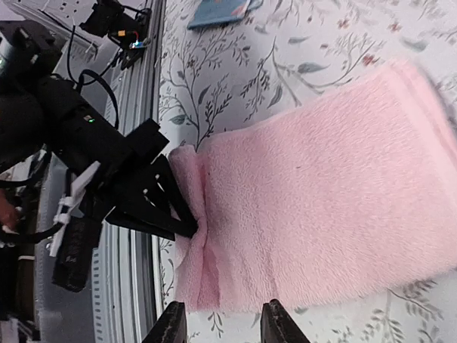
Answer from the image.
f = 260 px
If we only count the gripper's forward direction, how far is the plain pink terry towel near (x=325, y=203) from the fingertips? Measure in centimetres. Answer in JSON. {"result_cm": 8.9}
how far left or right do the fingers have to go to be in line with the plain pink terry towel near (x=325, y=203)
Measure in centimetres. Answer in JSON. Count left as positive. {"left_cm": -7.6}
